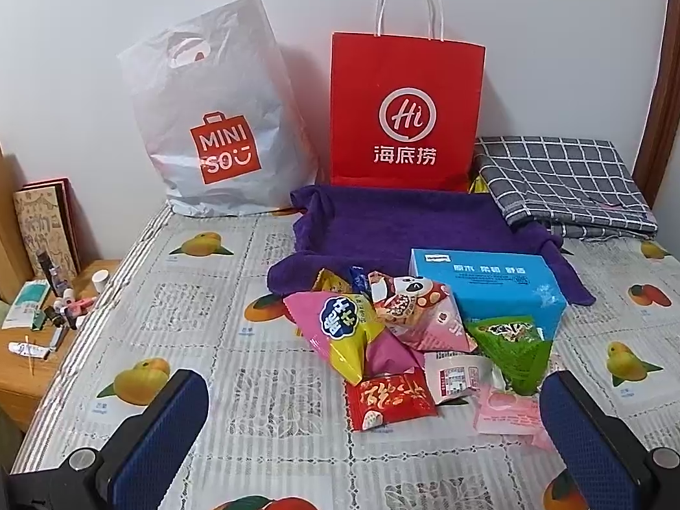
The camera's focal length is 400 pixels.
required jaw opening for the red packet at pixel column 390, row 398:
3.8 cm
depth of the white Miniso plastic bag at pixel column 214, row 103:
47.7 cm
the red packet at pixel column 390, row 398 z-depth:
29.5 cm
